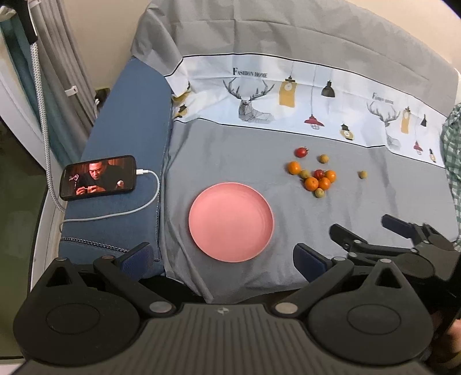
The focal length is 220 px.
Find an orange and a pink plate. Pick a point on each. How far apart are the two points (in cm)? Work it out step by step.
Orange: at (311, 184), depth ~ 55.8 cm
Pink plate: at (231, 219), depth ~ 51.1 cm
Offset across the image ~ 23.9 cm
Depth offset = 55.8 - 51.1 = 4.7 cm
Distance = sqrt(offset across the image**2 + depth offset**2) = sqrt(23.9**2 + 4.7**2) = 24.4 cm
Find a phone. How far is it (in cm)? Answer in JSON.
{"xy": [108, 176], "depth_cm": 35.7}
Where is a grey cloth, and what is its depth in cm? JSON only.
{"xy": [207, 154], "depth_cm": 59.8}
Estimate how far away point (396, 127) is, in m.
0.693
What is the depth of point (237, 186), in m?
0.536
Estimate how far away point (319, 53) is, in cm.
58.9
